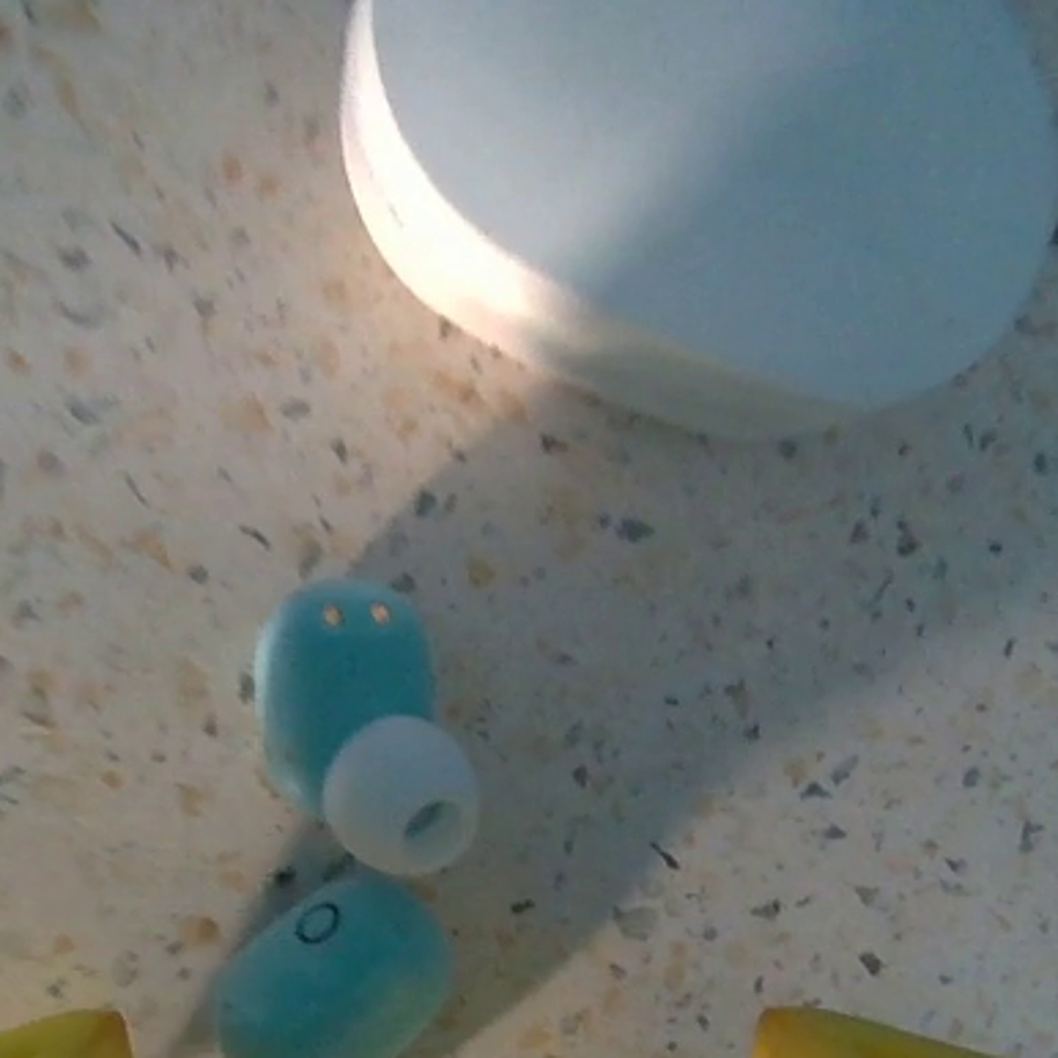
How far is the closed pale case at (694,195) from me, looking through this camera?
Estimated at 8 cm.
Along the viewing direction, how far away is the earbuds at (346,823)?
8 cm.
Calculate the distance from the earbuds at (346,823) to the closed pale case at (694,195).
5 cm
